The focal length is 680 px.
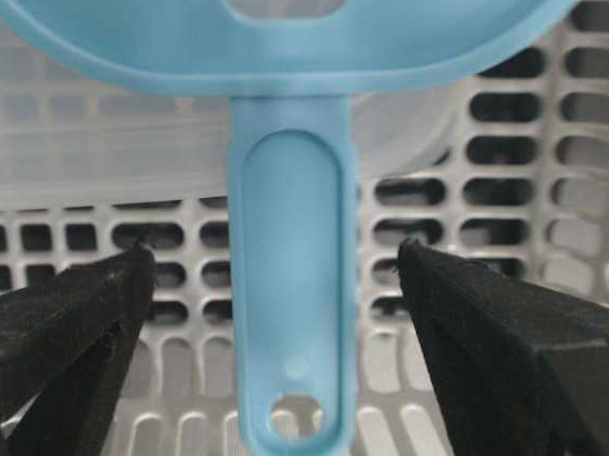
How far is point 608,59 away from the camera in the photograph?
0.201m

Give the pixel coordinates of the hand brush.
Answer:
(287, 331)

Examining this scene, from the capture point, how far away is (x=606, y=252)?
0.217 metres

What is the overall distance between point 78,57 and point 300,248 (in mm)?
54

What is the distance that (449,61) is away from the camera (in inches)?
4.61

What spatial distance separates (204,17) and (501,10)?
53mm

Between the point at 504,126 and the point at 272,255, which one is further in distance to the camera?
the point at 504,126

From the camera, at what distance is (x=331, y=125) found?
124 millimetres

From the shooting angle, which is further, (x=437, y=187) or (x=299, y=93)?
(x=437, y=187)

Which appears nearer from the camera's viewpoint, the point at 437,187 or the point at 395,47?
the point at 395,47

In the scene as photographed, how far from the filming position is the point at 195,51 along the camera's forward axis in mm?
124

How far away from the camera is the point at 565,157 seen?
21.2cm

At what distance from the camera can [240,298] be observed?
0.446 ft

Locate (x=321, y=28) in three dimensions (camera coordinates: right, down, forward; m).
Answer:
(0.003, -0.036, 0.122)

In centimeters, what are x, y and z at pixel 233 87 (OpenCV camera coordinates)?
(-1.3, -2.5, 12.0)

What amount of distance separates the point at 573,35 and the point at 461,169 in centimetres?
5.0

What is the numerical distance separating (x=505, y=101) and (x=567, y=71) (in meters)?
0.020

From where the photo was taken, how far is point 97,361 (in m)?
0.133
